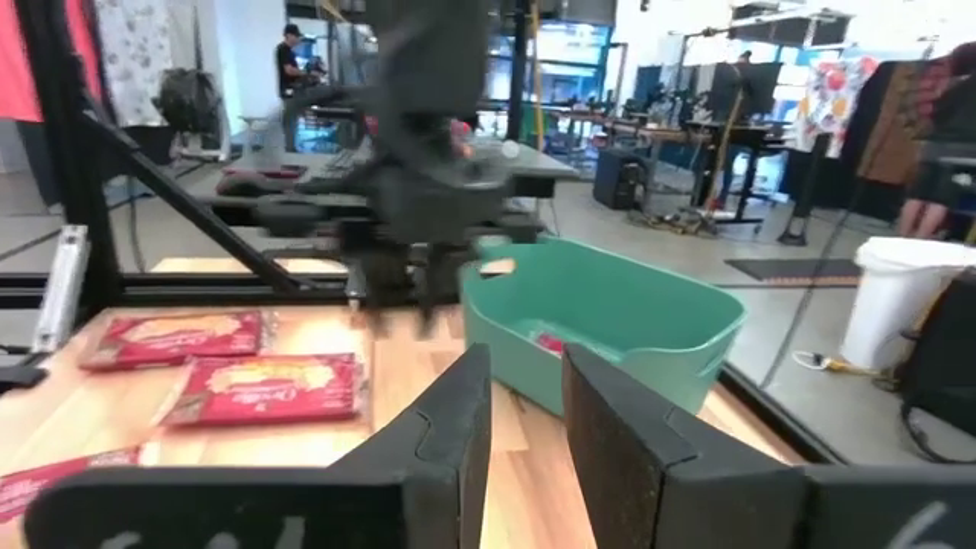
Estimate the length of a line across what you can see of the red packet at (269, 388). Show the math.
Actual size ≈ 16.1 cm
Opposite edges: (181, 392), (359, 385)
Size in the image = √((359 − 181)² + (392 − 385)²) = 178 px
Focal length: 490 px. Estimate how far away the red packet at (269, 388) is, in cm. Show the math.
Depth = focal length × actual size ÷ size in the image = 490 × 16.1 ÷ 178 = 44.3 cm
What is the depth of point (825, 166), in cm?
477.3
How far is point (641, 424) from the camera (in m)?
0.069
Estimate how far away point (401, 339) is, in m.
0.604
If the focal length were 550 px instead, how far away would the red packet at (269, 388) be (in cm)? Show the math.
Depth = focal length × actual size ÷ size in the image = 550 × 16.1 ÷ 178 = 49.7 cm
